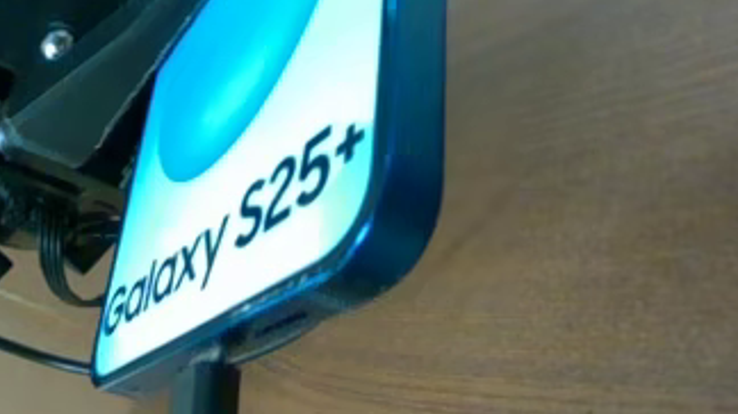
| the spot at pixel [575, 412] camera distance (centimetres) | 34.5 |
| the spot at pixel [187, 319] camera range (centimetres) | 9.2 |
| the spot at pixel [636, 349] distance from lens (centimetres) | 34.0 |
